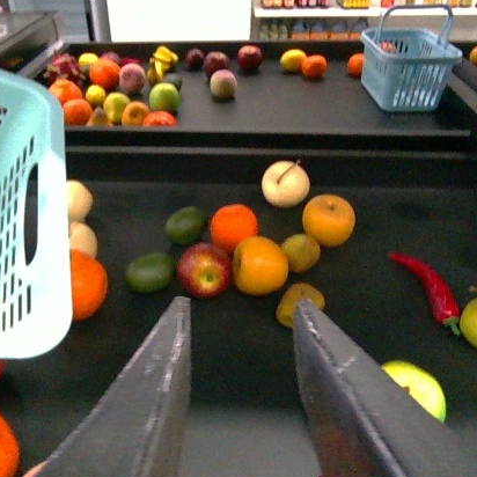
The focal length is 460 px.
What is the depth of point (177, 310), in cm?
9.3
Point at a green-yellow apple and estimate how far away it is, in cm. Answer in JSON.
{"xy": [420, 386], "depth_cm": 48.7}
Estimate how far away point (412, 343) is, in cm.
61.7
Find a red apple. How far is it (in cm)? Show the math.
Pixel: (203, 270)
Opposite edges: (204, 242), (204, 298)
Size in pixels = 298 - 242 = 56 px
True size ≈ 8.2 cm
Distance = focal length * true size / size in pixels = 460 * 8.2 / 56 = 67.4 cm
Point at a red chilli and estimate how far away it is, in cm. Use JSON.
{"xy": [427, 285], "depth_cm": 67.4}
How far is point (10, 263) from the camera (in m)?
0.427
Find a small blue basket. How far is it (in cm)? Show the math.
Pixel: (405, 67)
Opposite edges: (365, 59), (461, 59)
Size in pixels = 461 - 365 = 96 px
True size ≈ 24.5 cm
Distance = focal length * true size / size in pixels = 460 * 24.5 / 96 = 117.4 cm
